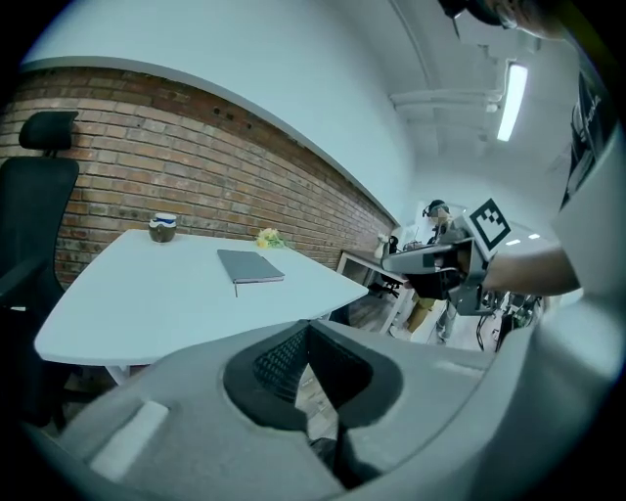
The camera sees the notebook at (251, 265) at a depth of 0.4 metres.
The spot at pixel (407, 146) appears at a camera distance of 1.9 metres.
Taking depth into account, the notebook at (251, 265) and the spot at pixel (407, 147) are 3.0 metres apart.
Of the spot at pixel (407, 147) and the spot at pixel (349, 210), the camera is closer to the spot at pixel (349, 210).
Seen from the camera, the spot at pixel (181, 310) lies at a depth of 0.2 metres.
